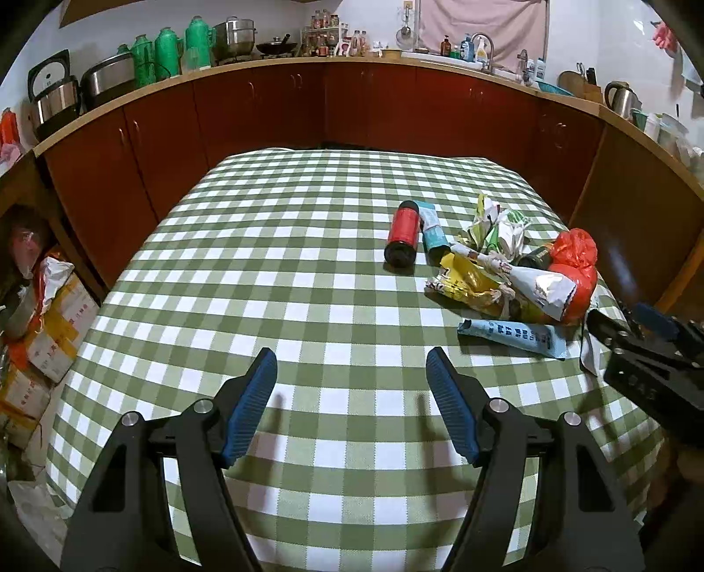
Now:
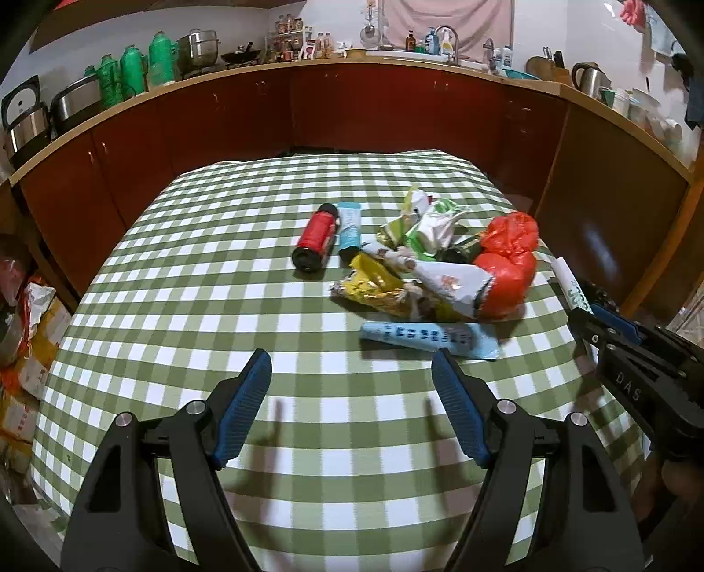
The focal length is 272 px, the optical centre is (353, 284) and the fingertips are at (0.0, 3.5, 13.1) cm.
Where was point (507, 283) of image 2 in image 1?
[582, 292]
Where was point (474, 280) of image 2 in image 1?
[563, 286]
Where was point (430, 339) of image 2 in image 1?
[521, 337]
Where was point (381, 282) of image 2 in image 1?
[473, 282]
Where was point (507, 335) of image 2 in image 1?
[571, 339]
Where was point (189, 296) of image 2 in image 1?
[266, 281]
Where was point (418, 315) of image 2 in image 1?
[507, 315]
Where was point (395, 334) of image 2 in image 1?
[497, 331]
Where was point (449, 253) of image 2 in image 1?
[524, 260]
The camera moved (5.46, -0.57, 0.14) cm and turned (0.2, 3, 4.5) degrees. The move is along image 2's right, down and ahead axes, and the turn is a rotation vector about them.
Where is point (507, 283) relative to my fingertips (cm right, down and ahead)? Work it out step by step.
Match in image 1: (582, 292)
Lens distortion: too large to triangulate
Estimated depth ≈ 14.0 cm
Right of the camera ≈ 9.0 cm
Down from the camera ≈ -0.1 cm
Offset = (right, down, depth) - fingertips = (9.0, -0.1, 14.0) - (0.0, 3.5, 13.1) = (9.0, -3.6, 0.9) cm
Between the fingers? no
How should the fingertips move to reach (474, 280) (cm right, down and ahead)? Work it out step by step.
Match in image 1: (563, 286)
Lens distortion: too large to triangulate
Estimated depth ≈ 13.1 cm
Right of the camera ≈ 6.2 cm
Down from the camera ≈ -0.2 cm
Offset = (right, down, depth) - fingertips = (6.2, -0.2, 13.1) - (0.0, 3.5, 13.1) = (6.2, -3.7, 0.0) cm
Between the fingers? no
